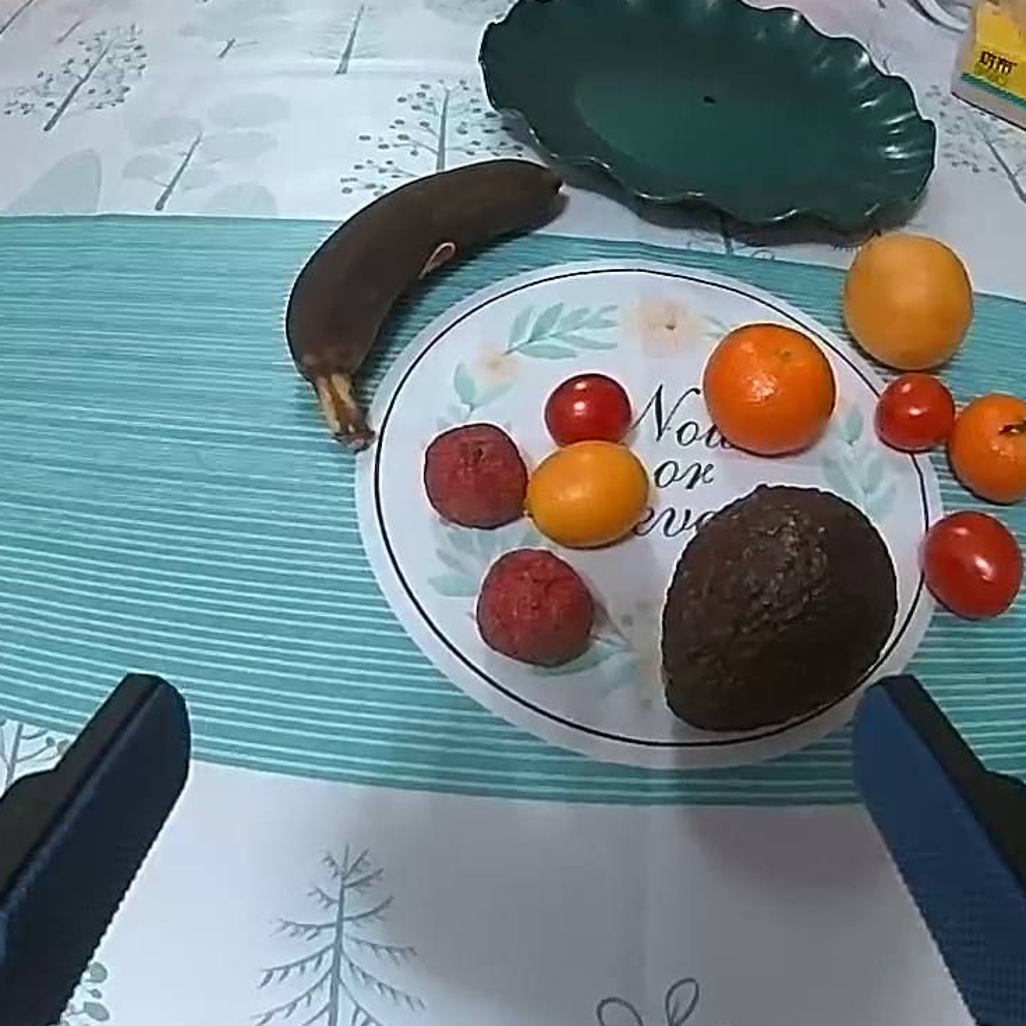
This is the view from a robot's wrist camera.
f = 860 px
### A caption banner slides in from one edge of the photo. From which edge, top or bottom, must it come to cover the blackened banana at (407, 266) before the mandarin at (1000, 448)?
top

### Does the cherry tomato at (588, 409) sit sideways between the blackened banana at (407, 266) and the image's left edge?
no

### If we keep only the pixel columns to the right of the small orange fruit at (588, 492)'s center, is the blackened banana at (407, 266)'s center kept?
no

### In image coordinates where y increases downward, which object has the bigger y value: the dark avocado at (777, 615) or the blackened banana at (407, 266)?
the dark avocado

### If the dark avocado at (777, 615) and the small orange fruit at (588, 492) were packed in a box in reverse order from how the photo shows them, which side would the dark avocado at (777, 615) be on, left or right?
left

### Which image half, right or left, should the arm drop a lid in so it is on the other side from the part of the empty green scalloped plate at (714, 106)?
left

